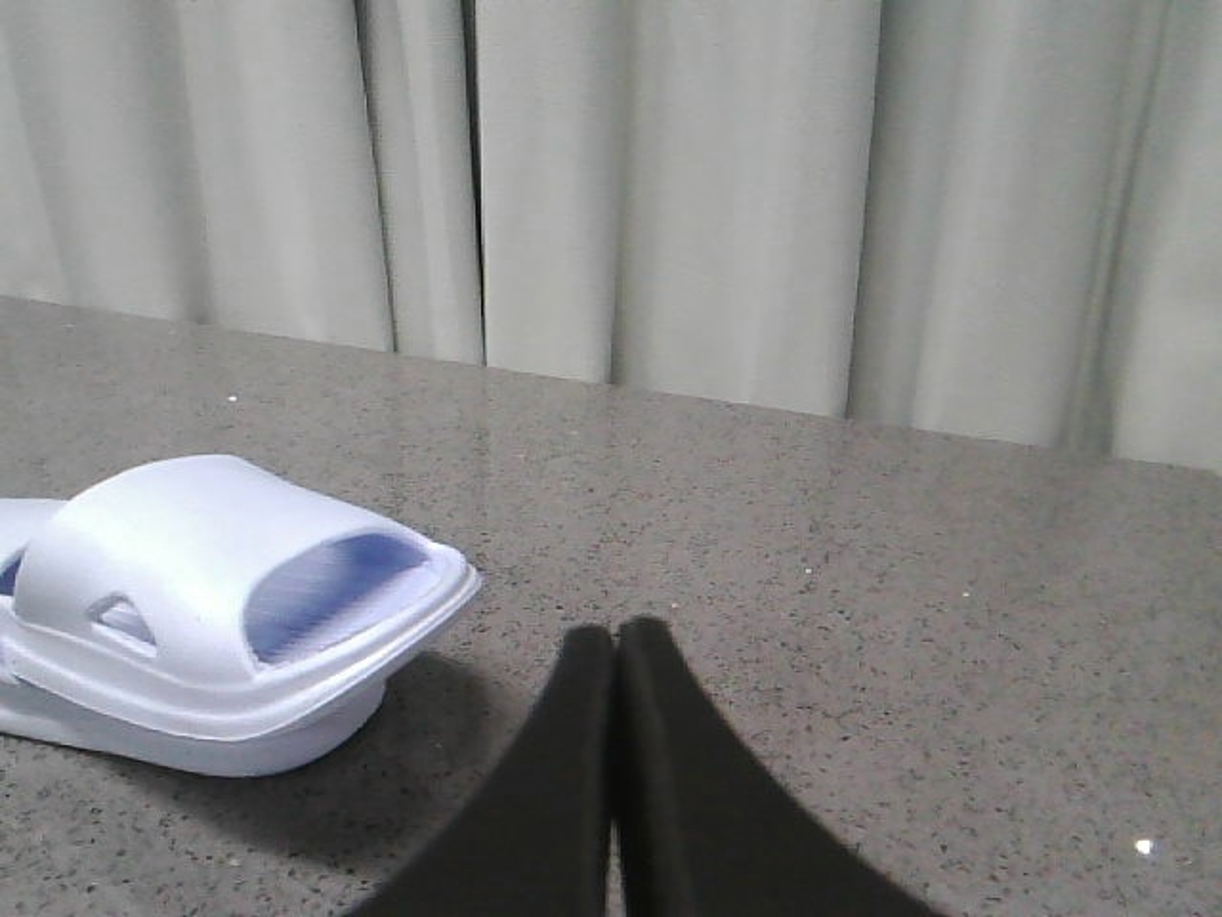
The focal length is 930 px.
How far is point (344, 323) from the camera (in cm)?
72.1
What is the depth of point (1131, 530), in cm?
51.2
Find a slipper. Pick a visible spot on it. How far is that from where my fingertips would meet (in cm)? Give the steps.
Where the fingertips would meet: at (623, 692), depth ~ 11.7 cm
Slipper: at (210, 616), depth ~ 25.5 cm
Forward = object depth - fingertip depth = 25.5 - 11.7 = 13.8 cm
Right of the fingertips ~ -11.1 cm
Down from the fingertips ~ 1.6 cm
Total distance = sqrt(forward**2 + right**2 + down**2) = sqrt(13.8**2 + (-11.1)**2 + 1.6**2) = 17.8 cm
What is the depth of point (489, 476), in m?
0.534
